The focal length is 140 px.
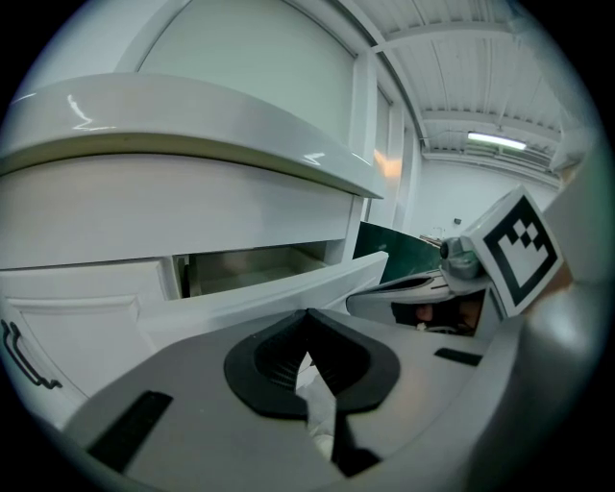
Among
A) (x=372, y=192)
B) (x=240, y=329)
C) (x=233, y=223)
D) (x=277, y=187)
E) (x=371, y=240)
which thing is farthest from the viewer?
(x=371, y=240)

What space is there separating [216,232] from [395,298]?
173 millimetres

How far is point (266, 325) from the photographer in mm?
87

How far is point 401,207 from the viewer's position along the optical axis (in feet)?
7.463

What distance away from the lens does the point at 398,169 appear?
168.7 centimetres

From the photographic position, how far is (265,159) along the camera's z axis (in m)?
0.118

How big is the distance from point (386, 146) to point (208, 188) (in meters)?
2.380

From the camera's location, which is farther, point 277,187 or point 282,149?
point 277,187

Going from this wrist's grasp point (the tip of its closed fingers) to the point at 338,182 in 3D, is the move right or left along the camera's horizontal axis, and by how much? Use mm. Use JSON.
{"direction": "right", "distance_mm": 38}

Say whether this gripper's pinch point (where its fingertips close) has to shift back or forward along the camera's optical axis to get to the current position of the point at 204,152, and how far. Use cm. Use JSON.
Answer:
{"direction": "back", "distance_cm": 1.9}

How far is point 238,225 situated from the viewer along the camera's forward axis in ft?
0.455

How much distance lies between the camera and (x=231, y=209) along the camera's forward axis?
0.423 feet

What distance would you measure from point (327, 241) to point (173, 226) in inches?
10.77

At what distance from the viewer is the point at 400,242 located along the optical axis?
0.376 metres

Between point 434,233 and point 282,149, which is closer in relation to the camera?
point 282,149

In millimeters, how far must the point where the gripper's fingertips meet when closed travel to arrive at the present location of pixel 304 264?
232

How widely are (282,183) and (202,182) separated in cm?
8.5

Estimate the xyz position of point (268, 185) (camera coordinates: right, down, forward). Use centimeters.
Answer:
(-4.0, -6.0, 14.8)

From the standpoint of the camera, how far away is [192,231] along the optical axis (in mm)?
110

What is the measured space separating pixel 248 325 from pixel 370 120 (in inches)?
63.90

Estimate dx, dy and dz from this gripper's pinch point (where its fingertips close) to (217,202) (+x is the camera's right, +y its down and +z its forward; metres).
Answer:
(-0.088, -0.089, 0.009)

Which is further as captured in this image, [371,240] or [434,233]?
[434,233]

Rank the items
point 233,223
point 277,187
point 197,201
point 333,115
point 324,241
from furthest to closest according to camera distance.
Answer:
point 333,115
point 324,241
point 277,187
point 233,223
point 197,201

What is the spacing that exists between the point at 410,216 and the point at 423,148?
1873 millimetres

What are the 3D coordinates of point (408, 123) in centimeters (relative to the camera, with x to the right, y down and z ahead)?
(192.7, -219.5, 188.3)

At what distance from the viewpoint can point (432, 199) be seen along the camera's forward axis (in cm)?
272.9

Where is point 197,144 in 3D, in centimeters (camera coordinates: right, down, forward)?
(-7.7, -6.9, 7.7)
